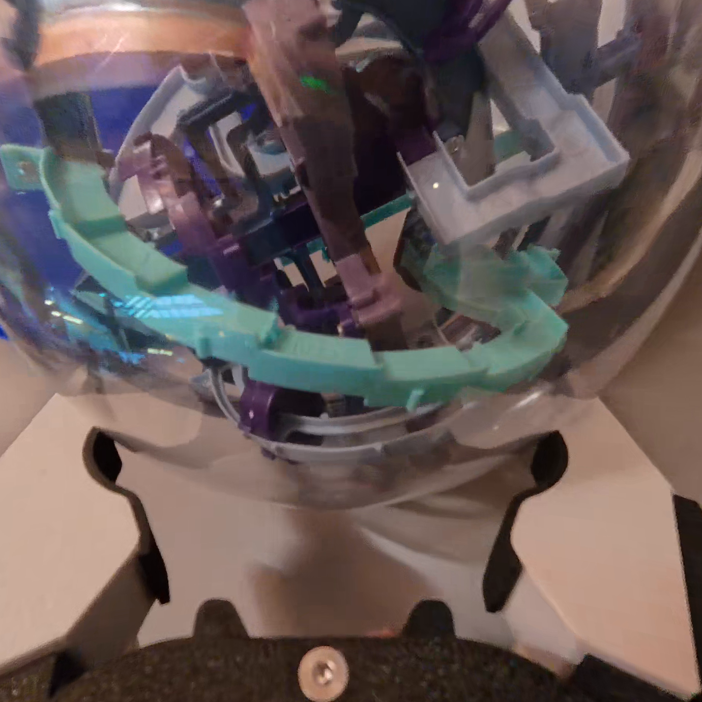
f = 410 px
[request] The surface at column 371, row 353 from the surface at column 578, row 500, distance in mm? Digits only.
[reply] 49
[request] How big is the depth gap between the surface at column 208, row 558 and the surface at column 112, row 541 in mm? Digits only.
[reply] 99
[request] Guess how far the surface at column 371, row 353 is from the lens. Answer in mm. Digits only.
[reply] 74
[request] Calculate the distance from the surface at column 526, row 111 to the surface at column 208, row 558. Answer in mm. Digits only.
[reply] 180
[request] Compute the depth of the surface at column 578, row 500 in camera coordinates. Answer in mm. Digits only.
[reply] 79
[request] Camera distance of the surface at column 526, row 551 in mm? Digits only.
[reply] 68
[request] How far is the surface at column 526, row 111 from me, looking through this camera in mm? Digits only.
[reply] 68
